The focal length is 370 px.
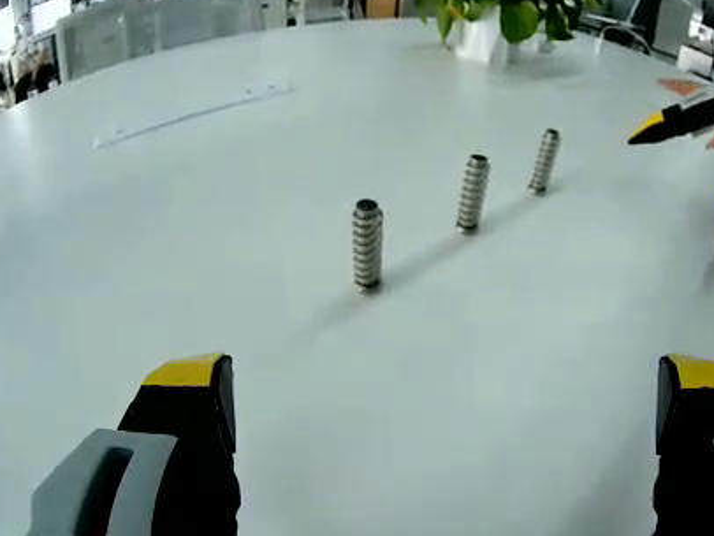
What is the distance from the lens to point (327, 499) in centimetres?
13.5

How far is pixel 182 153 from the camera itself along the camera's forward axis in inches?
13.81

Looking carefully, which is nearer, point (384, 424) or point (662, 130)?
point (384, 424)

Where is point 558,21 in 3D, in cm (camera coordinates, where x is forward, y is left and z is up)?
(52.5, -37.5, 47.2)

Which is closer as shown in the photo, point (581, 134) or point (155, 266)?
point (155, 266)

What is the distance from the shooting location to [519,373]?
0.565 feet

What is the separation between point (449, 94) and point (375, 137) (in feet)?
0.61

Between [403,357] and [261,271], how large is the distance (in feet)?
0.34

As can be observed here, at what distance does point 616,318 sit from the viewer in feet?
0.61

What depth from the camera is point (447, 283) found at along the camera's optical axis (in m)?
0.22

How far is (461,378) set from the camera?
6.86 inches

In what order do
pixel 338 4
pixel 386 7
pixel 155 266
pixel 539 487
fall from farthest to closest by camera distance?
pixel 386 7 > pixel 338 4 > pixel 155 266 > pixel 539 487

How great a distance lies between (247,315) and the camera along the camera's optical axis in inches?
8.17

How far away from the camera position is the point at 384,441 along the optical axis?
154 mm

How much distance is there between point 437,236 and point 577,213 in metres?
0.13

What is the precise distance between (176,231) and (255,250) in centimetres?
7.3

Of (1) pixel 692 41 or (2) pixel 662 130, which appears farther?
(1) pixel 692 41

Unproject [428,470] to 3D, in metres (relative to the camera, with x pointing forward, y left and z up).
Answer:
(0.143, -0.025, -0.089)

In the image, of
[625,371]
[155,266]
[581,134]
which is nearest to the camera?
[625,371]

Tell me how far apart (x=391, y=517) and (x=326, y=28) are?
1082mm

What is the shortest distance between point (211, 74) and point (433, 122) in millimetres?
430

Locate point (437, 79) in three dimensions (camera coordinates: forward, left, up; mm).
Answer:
(519, -118, 293)

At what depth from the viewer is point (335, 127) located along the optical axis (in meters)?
0.38
